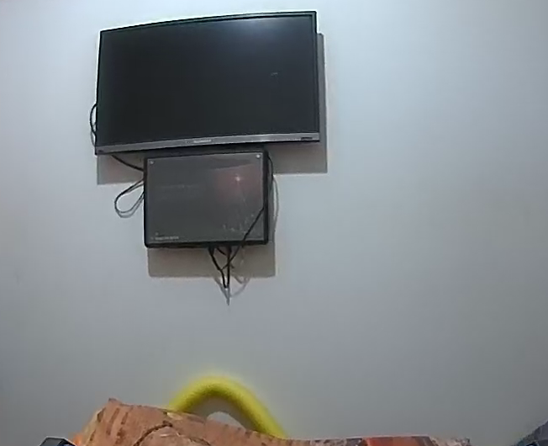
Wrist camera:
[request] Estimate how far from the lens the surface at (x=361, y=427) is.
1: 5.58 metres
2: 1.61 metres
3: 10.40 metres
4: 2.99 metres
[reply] 2
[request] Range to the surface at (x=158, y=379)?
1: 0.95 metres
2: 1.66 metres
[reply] 2
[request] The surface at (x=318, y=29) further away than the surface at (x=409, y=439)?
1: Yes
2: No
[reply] 1
